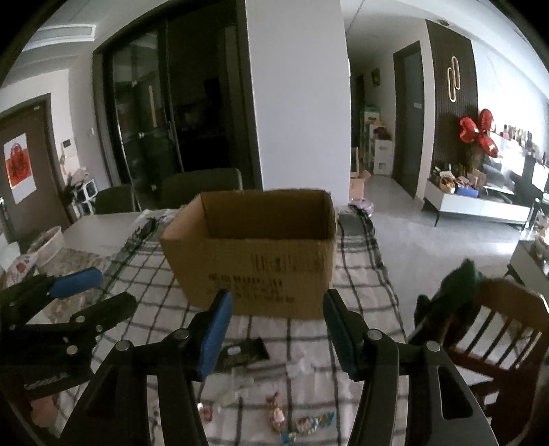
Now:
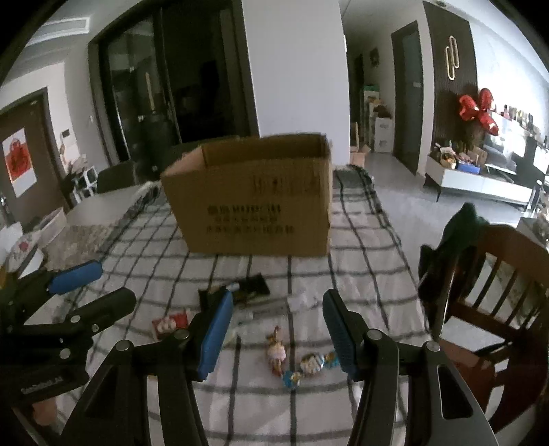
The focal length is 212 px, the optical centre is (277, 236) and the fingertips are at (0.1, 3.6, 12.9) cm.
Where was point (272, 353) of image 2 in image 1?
[271, 417]
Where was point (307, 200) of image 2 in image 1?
[310, 277]
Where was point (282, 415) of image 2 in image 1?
out of view
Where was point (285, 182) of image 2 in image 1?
[288, 261]
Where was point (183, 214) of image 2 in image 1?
[182, 275]
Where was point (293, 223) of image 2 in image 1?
[294, 295]
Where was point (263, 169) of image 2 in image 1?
[266, 248]
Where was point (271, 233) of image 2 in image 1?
[271, 301]
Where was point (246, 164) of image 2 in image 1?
[248, 242]
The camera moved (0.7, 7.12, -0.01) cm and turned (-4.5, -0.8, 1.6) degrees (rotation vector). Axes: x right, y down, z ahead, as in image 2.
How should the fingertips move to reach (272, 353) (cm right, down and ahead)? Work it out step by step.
In image 1: (271, 417)
Lens distortion: too large to triangulate
Depth ≈ 19.1 cm
Right of the camera ≈ -0.6 cm
Down from the camera ≈ 11.9 cm
From the fingertips = (right, down, depth) − fingertips = (-0.6, 11.9, 19.1) − (0.1, 3.6, 12.9) = (-0.7, 8.3, 6.2) cm
Is that point where the fingertips would close? no
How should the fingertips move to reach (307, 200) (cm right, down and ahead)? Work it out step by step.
In image 1: (310, 277)
Lens distortion: small
With the camera's turn undone = (310, 277) rotated by (4.5, 0.8, -1.6) degrees = (314, 259)
Parallax in y = 259 − 200 = 59 px
Pixels from centre = 259 − 236 = 23 px
Depth = (focal length × move down − pixels from centre × move ahead) / parallax = (212 × 7.12 − 23 × (-0.01)) / 59 = (1509.44 − (-0.23)) / 59 = 1509.67 / 59 = 25.6 cm
Right of the camera = (x − centre x) × depth / focal length = (307 − 277) × 25.6 / 212 = 3.6 cm
Down from the camera = (y − centre y) × depth / focal length = (200 − 236) × 25.6 / 212 = -4.3 cm
From the fingertips = (right, down, depth) − fingertips = (3.6, -4.3, 25.6) − (0.1, 3.6, 12.9) = (3.5, -7.9, 12.7) cm
Is that point where the fingertips would close? no
